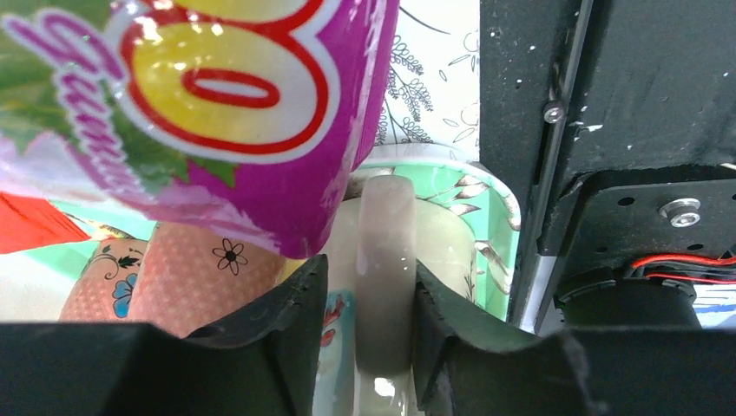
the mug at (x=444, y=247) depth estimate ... 17cm.
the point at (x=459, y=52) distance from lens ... 12cm.
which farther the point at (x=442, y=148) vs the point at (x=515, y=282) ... The point at (x=515, y=282).
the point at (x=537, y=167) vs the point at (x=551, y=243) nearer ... The point at (x=537, y=167).
